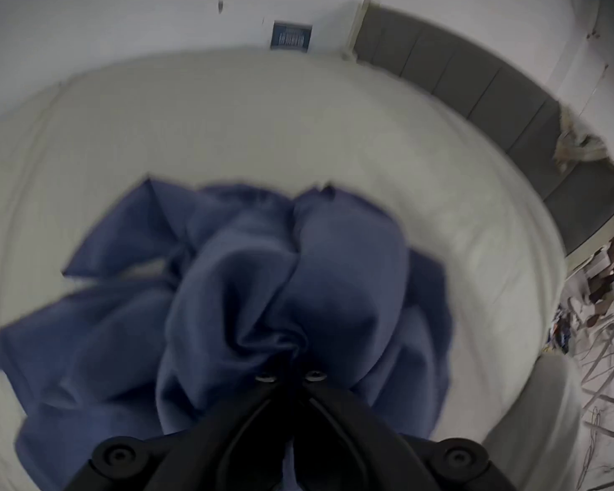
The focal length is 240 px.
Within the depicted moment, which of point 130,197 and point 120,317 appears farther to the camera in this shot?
point 130,197

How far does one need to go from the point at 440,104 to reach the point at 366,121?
422 millimetres

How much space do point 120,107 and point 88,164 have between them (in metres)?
0.17

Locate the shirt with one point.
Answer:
[234, 290]

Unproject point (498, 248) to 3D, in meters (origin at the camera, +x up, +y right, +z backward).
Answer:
(-0.001, 0.321, -0.317)

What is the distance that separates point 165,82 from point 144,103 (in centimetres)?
11.4

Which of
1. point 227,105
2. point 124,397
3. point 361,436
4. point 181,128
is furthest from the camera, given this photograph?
point 227,105

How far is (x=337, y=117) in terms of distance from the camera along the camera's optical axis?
385 mm

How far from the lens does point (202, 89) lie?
1.184 feet

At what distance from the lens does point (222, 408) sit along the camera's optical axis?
0.206 feet

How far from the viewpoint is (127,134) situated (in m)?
0.25

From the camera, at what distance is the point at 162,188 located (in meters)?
0.17

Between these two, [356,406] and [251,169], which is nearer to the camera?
[356,406]

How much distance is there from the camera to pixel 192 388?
0.08 m

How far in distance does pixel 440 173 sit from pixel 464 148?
0.22 meters

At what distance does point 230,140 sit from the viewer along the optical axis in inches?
11.05

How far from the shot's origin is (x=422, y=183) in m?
0.34

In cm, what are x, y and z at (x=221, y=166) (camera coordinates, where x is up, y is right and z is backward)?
(9.1, -9.6, -25.0)
